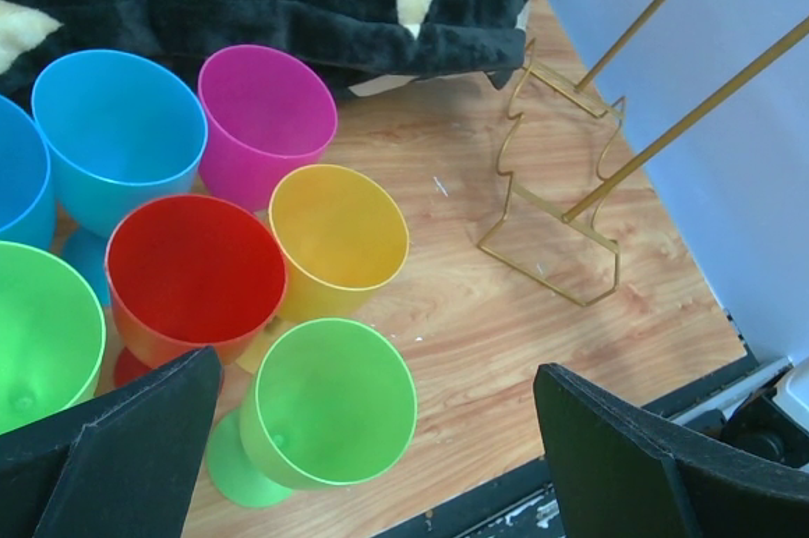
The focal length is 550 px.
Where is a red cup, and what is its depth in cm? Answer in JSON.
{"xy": [194, 264], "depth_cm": 31.6}
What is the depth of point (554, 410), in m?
0.134
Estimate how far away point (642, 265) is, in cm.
69.1
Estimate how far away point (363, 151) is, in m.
0.564
